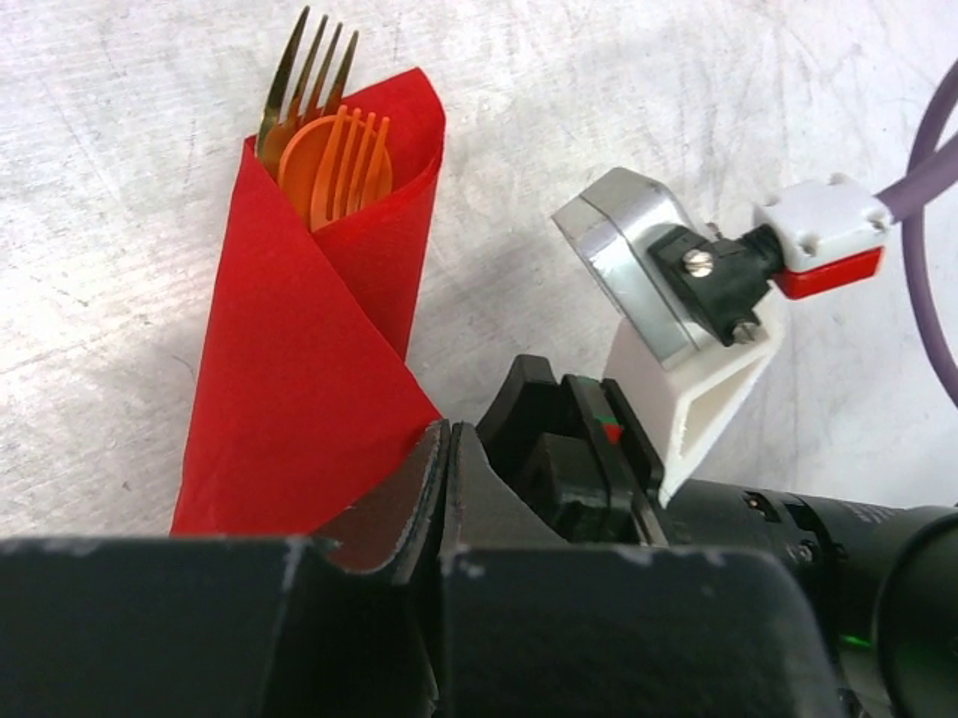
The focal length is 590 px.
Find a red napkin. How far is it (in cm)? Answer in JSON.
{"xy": [310, 407], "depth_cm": 15.0}
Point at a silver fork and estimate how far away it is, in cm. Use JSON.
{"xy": [274, 135], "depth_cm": 19.0}
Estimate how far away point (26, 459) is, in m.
0.17
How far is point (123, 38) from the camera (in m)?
0.18
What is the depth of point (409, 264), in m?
0.19
